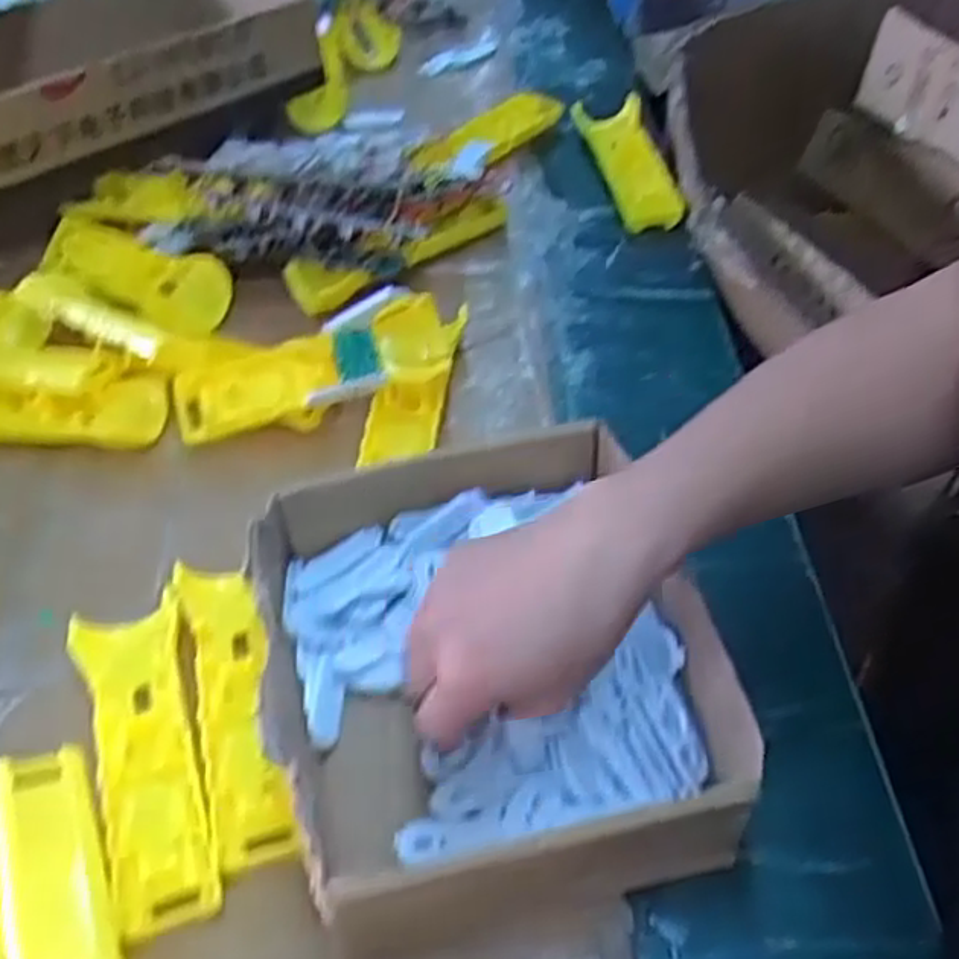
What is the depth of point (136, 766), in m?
0.451
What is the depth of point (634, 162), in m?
0.782
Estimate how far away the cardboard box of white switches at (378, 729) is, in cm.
45.0
